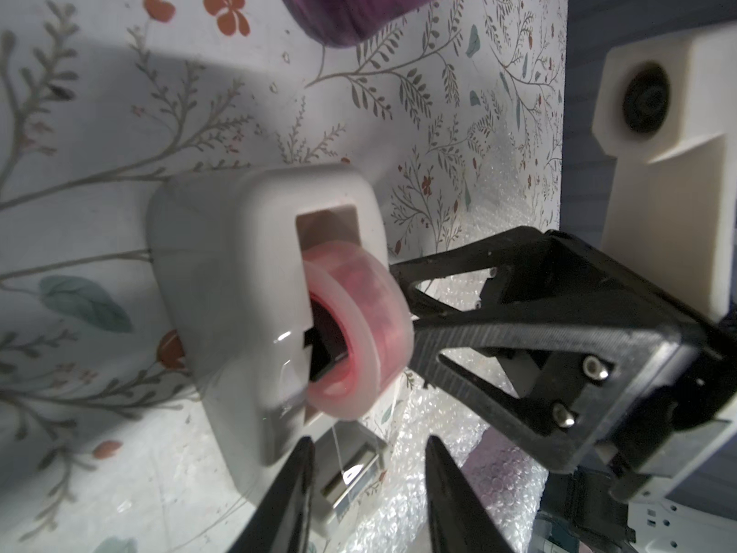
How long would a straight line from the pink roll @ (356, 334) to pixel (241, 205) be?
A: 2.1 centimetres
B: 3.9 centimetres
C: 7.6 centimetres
B
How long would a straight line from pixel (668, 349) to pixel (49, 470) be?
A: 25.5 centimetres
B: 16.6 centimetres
B
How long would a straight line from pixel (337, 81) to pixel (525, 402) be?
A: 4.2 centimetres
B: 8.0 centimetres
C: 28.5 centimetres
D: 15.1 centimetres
D
